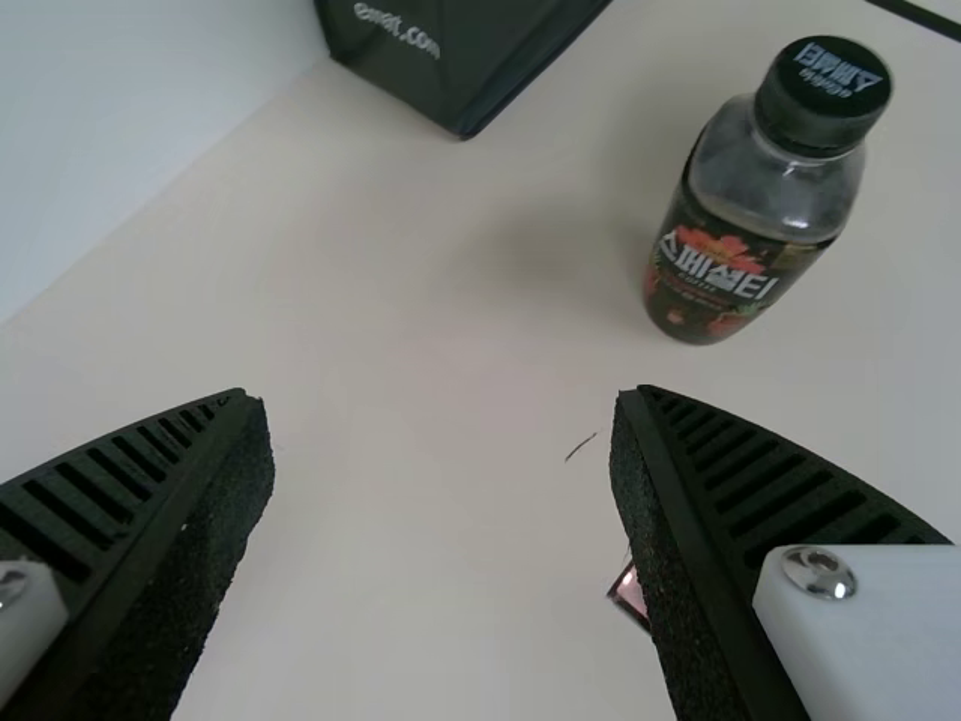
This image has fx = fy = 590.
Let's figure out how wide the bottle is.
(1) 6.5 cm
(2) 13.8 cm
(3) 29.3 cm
(1) 6.5 cm
